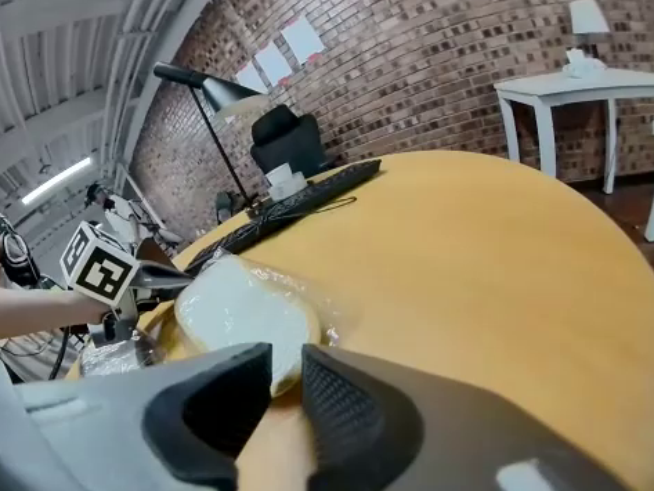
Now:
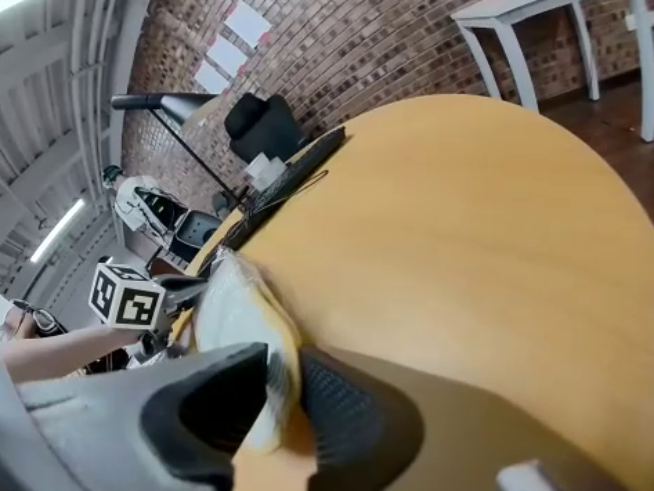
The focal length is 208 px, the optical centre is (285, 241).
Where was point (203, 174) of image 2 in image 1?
[216, 170]
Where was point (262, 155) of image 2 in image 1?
[285, 166]
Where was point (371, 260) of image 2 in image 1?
[403, 299]
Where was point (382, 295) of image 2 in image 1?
[415, 339]
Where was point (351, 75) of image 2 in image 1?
[385, 116]
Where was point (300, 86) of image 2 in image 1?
[334, 113]
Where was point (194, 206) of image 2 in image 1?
[196, 199]
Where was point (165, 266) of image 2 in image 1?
[154, 249]
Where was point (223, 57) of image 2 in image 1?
[269, 64]
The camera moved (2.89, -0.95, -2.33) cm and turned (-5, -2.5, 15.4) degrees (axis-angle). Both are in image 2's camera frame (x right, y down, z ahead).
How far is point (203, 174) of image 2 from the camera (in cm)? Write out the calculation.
Same point in image 1: (216, 170)
Lens distortion: small
Without the rotation = (216, 170) rotated by (5, 2.5, -15.4) degrees = (205, 171)
Shift in y = 171 - 174 = -3 px, too small to triangulate
Depth by eye ≈ 241.4 cm
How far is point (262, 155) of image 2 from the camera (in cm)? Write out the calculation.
Same point in image 1: (285, 166)
Lens distortion: small
Without the rotation = (285, 166) rotated by (5, 2.5, -15.4) degrees = (271, 147)
Shift in x = 271 - 262 = 9 px, too small to triangulate
Depth by eye ≈ 56.3 cm
